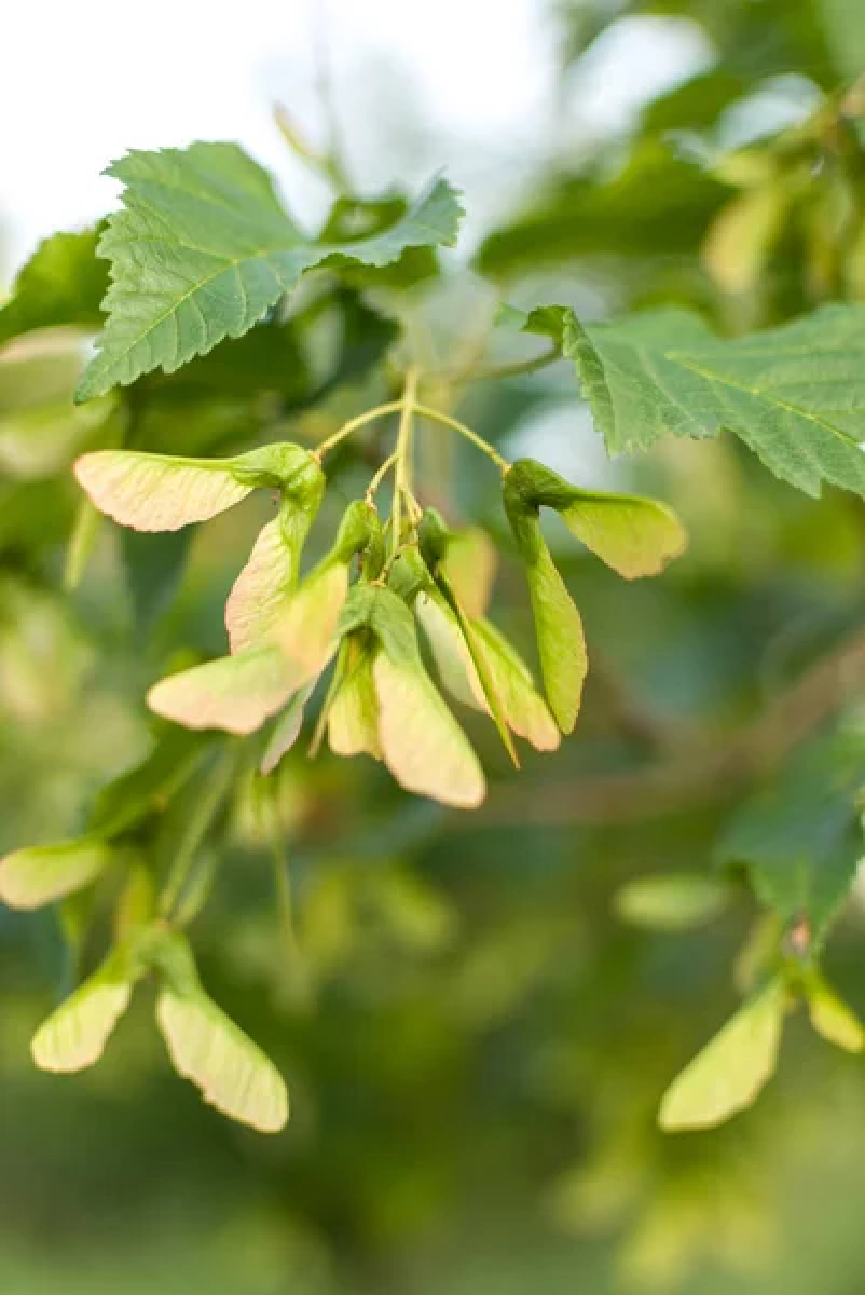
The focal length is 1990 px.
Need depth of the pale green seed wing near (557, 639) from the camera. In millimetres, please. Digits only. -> 245
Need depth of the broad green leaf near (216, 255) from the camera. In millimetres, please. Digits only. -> 268
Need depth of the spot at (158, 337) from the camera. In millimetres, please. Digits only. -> 252
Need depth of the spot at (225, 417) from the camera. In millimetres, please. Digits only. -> 348
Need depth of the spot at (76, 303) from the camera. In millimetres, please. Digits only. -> 293
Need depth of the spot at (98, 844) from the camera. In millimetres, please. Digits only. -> 290
